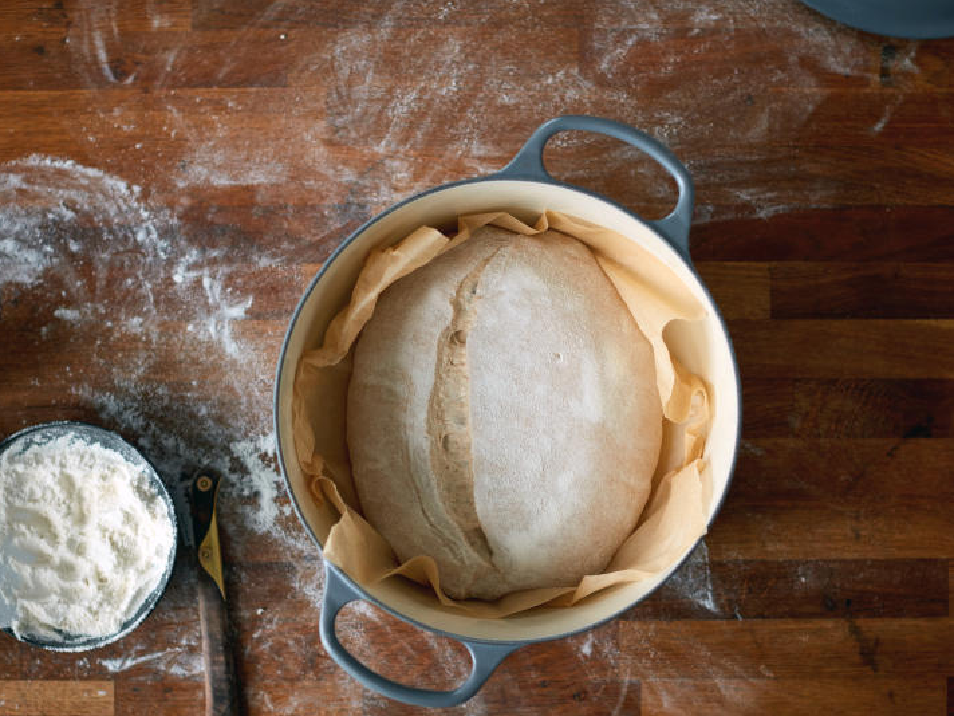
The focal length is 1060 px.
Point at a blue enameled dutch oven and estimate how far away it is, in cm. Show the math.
Position in the image: (682, 341)
Edges: (397, 699), (606, 120)
Size in the image = sqrt((606 - 397)**2 + (699 - 120)**2) = 616 px
True size ~ 32.6 cm
Depth = focal length * true size / size in the image = 1060 * 32.6 / 616 = 56.1 cm
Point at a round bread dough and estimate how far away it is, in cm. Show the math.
Position in the image: (505, 414)
Edges: (503, 594), (505, 232)
Size in the image = sqrt((505 - 503)**2 + (594 - 232)**2) = 362 px
True size ~ 20.3 cm
Depth = focal length * true size / size in the image = 1060 * 20.3 / 362 = 59.4 cm
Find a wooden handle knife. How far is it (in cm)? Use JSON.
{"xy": [213, 630], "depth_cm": 63.8}
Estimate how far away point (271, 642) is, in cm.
65.2
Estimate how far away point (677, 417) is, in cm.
59.4
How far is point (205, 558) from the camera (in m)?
0.63
